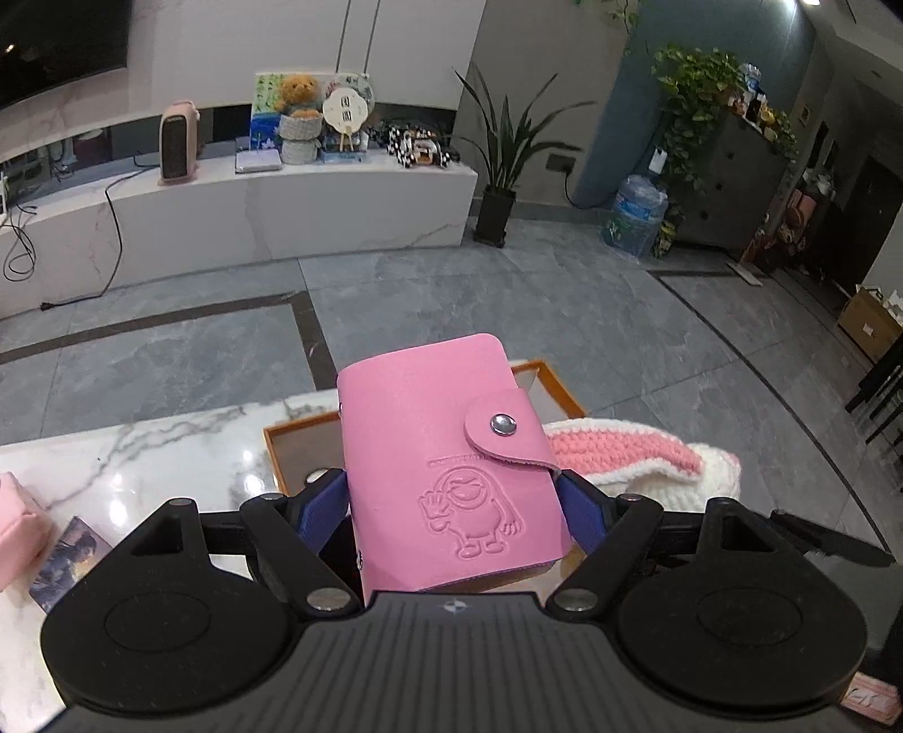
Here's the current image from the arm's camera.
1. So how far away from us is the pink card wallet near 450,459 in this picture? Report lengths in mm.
138 millimetres
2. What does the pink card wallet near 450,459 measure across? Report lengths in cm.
7.0 centimetres
